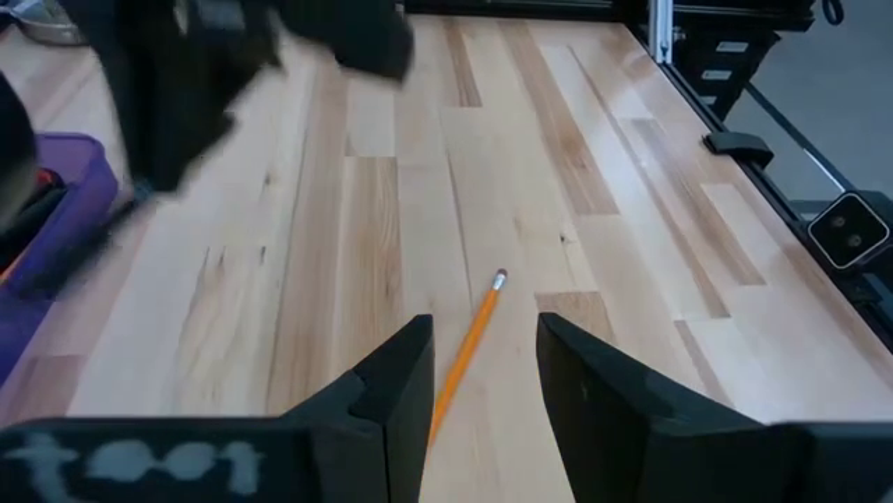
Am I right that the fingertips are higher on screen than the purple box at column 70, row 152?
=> no
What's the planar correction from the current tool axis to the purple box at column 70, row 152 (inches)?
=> left 10.9in, then up 0.7in
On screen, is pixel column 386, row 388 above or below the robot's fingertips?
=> below
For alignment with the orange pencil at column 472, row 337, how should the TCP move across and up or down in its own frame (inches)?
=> right 0.1in, then down 3.4in
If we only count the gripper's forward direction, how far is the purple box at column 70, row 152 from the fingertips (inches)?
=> 8.7in
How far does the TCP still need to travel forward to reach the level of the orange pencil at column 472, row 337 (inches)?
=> 5.8in
